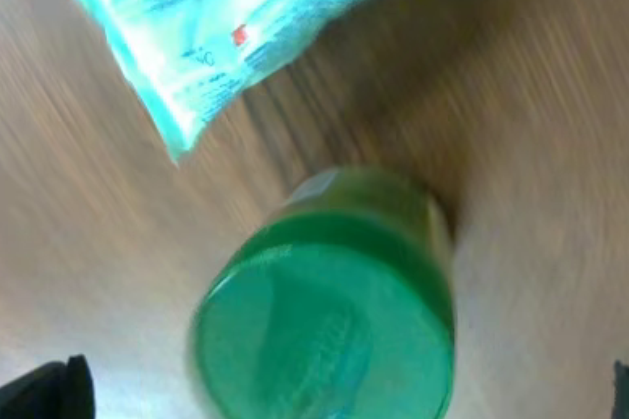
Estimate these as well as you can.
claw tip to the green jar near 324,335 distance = 0.032 meters
